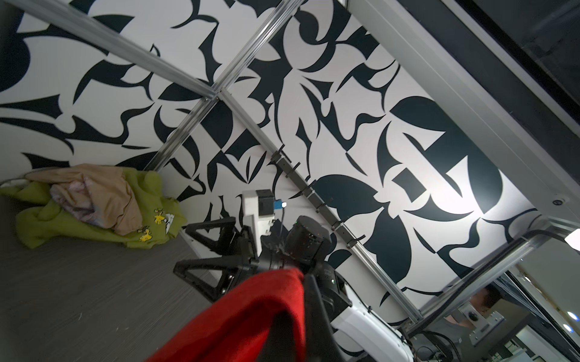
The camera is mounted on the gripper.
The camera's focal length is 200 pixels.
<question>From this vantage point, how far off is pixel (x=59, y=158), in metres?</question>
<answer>0.533 metres.</answer>
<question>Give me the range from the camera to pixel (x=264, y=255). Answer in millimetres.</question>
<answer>330 millimetres.</answer>
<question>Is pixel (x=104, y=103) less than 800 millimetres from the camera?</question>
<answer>Yes.</answer>
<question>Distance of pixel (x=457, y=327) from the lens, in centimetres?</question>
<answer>64.1 centimetres.</answer>
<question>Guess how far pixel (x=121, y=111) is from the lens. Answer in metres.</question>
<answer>0.565 metres.</answer>
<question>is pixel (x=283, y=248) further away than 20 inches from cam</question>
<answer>No.</answer>
